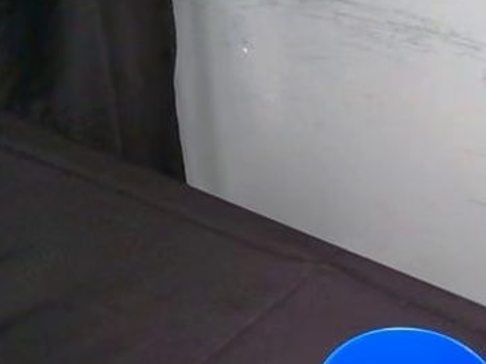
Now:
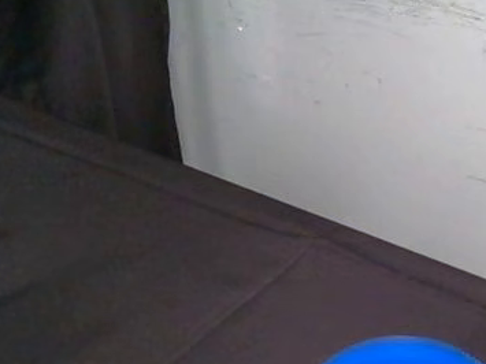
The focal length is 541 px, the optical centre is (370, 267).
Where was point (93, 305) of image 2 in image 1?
[100, 327]
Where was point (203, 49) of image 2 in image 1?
[208, 69]
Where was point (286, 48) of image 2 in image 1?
[290, 70]
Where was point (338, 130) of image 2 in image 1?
[339, 151]
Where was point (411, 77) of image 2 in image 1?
[411, 102]
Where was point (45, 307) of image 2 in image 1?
[54, 327]
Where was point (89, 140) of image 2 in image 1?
[96, 159]
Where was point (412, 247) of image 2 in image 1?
[410, 266]
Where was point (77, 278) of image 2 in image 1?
[84, 299]
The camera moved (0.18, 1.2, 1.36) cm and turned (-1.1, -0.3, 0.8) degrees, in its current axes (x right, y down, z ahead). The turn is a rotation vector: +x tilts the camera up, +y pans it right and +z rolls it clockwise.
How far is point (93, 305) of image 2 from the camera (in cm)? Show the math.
In image 1: (100, 327)
Lens distortion: small
Without the rotation = (100, 327) rotated by (1.1, 0.3, -0.8) degrees = (105, 320)
Parallax in y = 320 - 305 = 15 px
Pixels from centre = 320 - 267 = 53 px
Depth = (focal length * move down - pixels from centre * move ahead) / parallax = (541 * 1.2 - 53 * 1.36) / 15 = (649.2 - 72.08) / 15 = 577.12 / 15 = 38.5 cm
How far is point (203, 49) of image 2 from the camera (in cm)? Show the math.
In image 1: (208, 69)
Lens distortion: small
Without the rotation = (208, 69) rotated by (1.1, 0.3, -0.8) degrees = (207, 60)
Parallax in y = 60 - 49 = 11 px
Pixels from centre = 60 - 267 = -207 px
Depth = (focal length * move down - pixels from centre * move ahead) / parallax = (541 * 1.2 - (-207) * 1.36) / 11 = (649.2 - (-281.52)) / 11 = 930.72 / 11 = 84.6 cm
